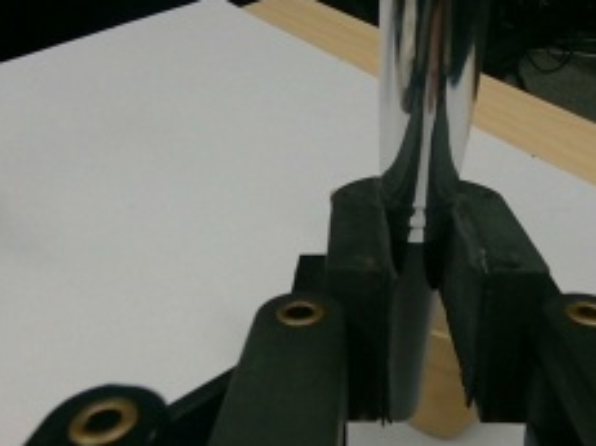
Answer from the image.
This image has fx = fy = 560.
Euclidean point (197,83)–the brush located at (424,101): 42.5 centimeters
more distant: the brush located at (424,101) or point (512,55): Point (512,55)
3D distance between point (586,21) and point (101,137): 190.4 centimeters
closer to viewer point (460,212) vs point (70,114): Point (460,212)
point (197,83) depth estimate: 47.7 centimeters
